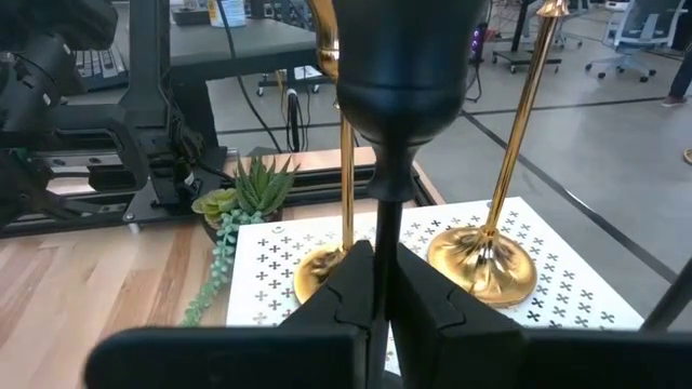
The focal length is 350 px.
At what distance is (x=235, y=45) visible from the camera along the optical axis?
825mm

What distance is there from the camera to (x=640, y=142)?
95.64 inches

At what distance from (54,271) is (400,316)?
51.4cm

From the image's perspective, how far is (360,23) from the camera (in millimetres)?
69

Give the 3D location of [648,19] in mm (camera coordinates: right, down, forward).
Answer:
(3051, -1807, 3560)

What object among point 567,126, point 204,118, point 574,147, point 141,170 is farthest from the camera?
point 567,126

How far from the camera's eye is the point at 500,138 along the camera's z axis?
2446mm

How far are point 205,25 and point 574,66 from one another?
417.8cm

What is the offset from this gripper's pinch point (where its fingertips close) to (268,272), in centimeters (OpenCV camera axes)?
(-6.1, 2.9, 11.2)

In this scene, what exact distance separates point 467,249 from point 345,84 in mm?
161

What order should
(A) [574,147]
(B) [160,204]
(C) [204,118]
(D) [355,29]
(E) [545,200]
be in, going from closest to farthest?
(D) [355,29] → (B) [160,204] → (C) [204,118] → (E) [545,200] → (A) [574,147]

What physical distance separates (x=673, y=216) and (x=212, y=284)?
226.0 cm

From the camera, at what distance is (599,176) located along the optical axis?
207.5 centimetres

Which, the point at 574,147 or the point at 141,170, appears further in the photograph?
the point at 574,147

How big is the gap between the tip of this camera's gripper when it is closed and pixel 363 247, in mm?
11

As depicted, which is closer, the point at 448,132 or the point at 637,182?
the point at 637,182

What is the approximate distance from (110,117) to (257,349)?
0.226 meters

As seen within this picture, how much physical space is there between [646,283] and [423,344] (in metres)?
1.842

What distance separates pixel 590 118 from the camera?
2.767m

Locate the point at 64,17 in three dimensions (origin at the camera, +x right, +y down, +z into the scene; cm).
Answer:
(-22.1, -13.9, 27.0)

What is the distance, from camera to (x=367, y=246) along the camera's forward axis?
10.2cm

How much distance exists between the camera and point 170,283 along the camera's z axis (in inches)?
16.25

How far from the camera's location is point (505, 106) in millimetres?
2833

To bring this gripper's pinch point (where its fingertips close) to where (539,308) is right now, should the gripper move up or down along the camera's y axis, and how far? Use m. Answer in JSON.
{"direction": "down", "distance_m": 0.044}

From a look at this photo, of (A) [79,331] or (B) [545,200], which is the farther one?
(B) [545,200]

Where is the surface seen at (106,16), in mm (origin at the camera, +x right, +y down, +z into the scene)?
(-205, -153, 294)

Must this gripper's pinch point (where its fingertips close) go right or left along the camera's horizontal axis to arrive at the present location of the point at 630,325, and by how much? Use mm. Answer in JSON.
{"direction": "right", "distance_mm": 140}
